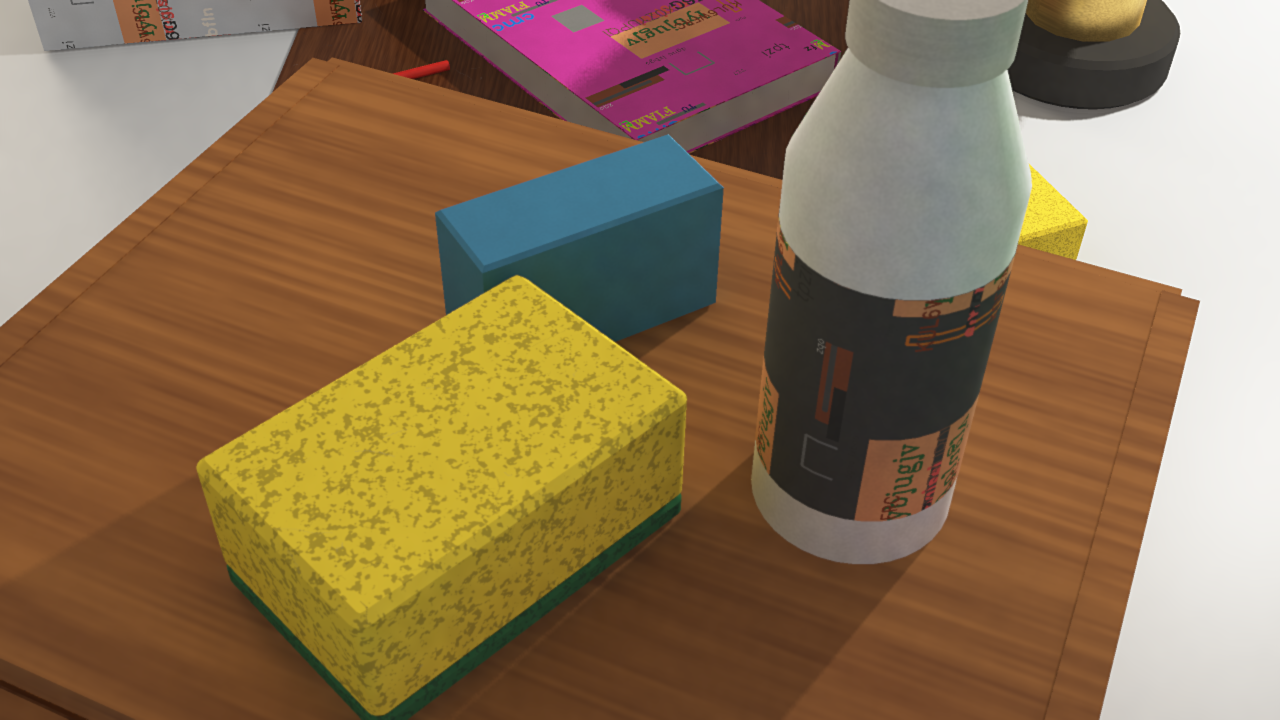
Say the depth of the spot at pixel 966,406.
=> The camera sees the spot at pixel 966,406 at a depth of 290 mm.
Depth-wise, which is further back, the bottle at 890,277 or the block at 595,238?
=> Of the bottle at 890,277 and the block at 595,238, the camera is farther from the block.
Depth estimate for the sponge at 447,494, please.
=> The range from the camera to the sponge at 447,494 is 276 mm.
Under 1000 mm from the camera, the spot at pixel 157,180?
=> yep
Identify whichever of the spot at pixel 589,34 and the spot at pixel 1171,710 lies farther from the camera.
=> In terms of distance to the camera, between the spot at pixel 589,34 and the spot at pixel 1171,710 the larger belongs to the spot at pixel 589,34.
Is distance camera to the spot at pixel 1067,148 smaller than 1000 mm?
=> yep
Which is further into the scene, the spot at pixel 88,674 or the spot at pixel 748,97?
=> Comparing the spot at pixel 748,97 and the spot at pixel 88,674, the more distant object is the spot at pixel 748,97.
